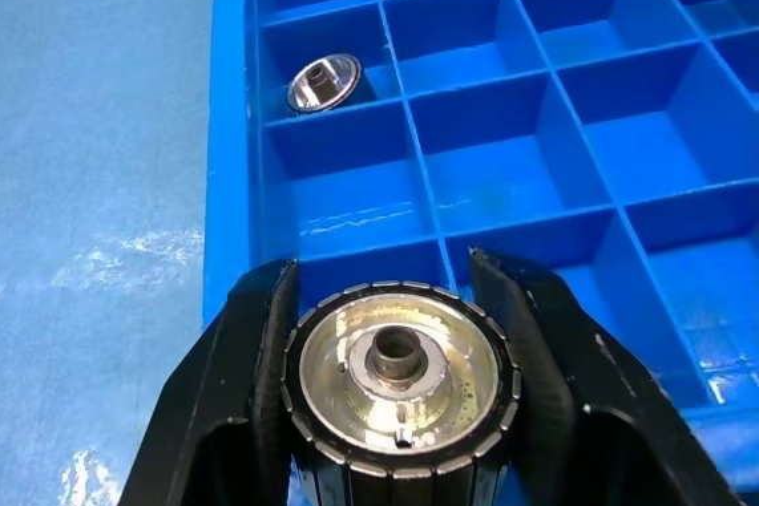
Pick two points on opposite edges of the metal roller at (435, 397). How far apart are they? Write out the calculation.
Real size ≈ 3.3 cm
Edge pixels: (283, 397), (519, 397)
Size in pixels = 519 - 283 = 236 px
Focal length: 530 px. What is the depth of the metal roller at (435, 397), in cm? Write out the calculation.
Depth = focal length · real size / size in pixels = 530 · 3.3 / 236 = 7.4 cm
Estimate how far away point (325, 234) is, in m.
0.203
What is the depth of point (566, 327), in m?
0.071
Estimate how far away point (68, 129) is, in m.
0.274
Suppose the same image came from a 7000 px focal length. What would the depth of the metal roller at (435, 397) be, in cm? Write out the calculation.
Depth = focal length · real size / size in pixels = 7000 · 3.3 / 236 = 97.9 cm
